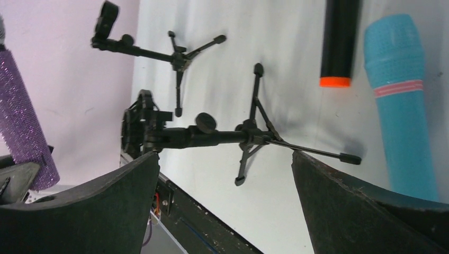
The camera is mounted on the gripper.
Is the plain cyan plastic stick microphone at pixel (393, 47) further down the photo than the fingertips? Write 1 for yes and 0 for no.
0.
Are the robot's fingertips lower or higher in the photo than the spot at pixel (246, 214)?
In the photo, the robot's fingertips appear higher than the spot at pixel (246, 214).
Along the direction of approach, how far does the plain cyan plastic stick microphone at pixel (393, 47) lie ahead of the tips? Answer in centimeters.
10 cm in the pointing direction.
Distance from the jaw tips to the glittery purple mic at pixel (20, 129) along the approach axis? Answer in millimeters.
89 mm.
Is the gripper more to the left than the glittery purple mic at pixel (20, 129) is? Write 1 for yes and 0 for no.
0
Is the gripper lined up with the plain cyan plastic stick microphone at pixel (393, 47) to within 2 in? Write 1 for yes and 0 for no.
0
